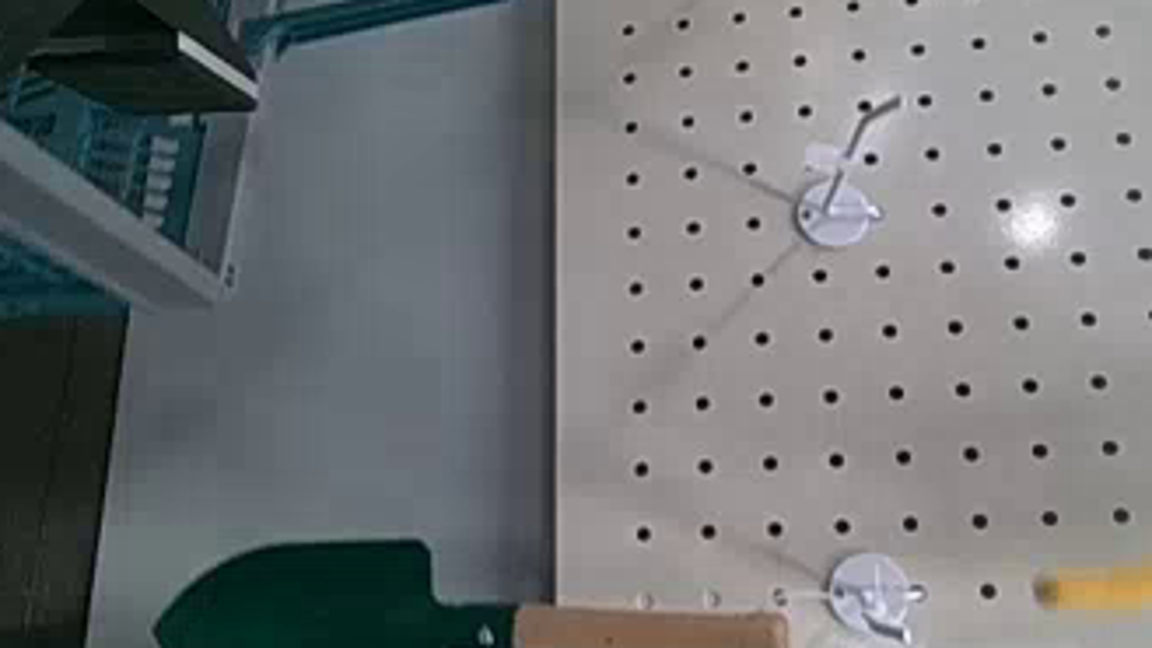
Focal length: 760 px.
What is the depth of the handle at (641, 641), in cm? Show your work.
True size ≈ 8.7 cm
Edges: (515, 637), (785, 646)
Size in pixels = √((785 − 515)² + (646 − 637)²) = 270 px
Depth = focal length × true size / size in pixels = 760 × 8.7 / 270 = 24.5 cm
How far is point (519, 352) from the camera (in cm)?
39.7
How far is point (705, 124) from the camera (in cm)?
38.1
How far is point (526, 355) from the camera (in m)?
0.396
